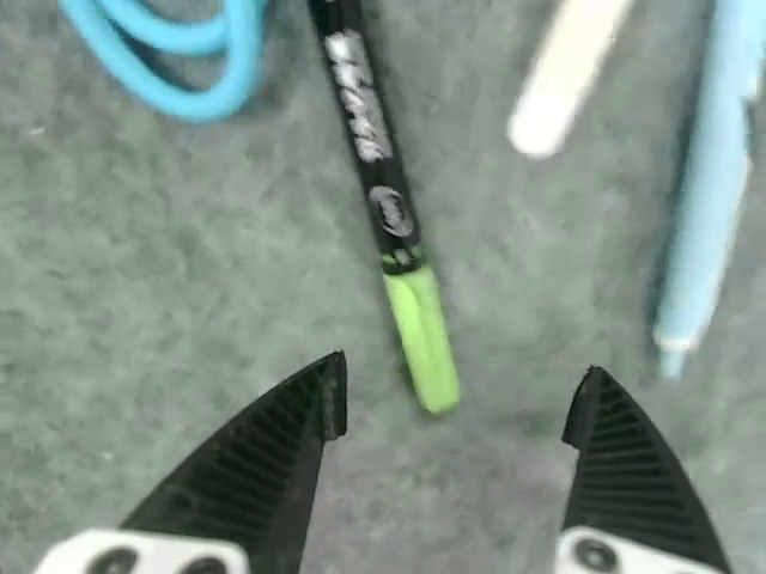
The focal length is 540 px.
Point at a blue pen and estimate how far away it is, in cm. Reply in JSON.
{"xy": [716, 170], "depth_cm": 12.7}
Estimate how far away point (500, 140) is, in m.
0.125
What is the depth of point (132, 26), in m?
0.107
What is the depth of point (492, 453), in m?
0.161
